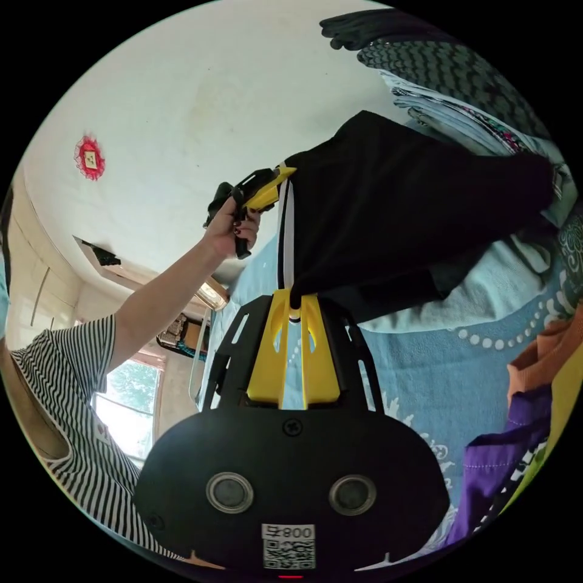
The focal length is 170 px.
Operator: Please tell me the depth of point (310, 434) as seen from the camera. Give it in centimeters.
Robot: ~4.3 cm.
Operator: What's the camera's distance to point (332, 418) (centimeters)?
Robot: ~4.7 cm.
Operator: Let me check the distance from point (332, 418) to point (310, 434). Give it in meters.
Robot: ~0.009 m.
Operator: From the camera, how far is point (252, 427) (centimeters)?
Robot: ~4.4 cm.
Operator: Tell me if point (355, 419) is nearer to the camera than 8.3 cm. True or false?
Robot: True.
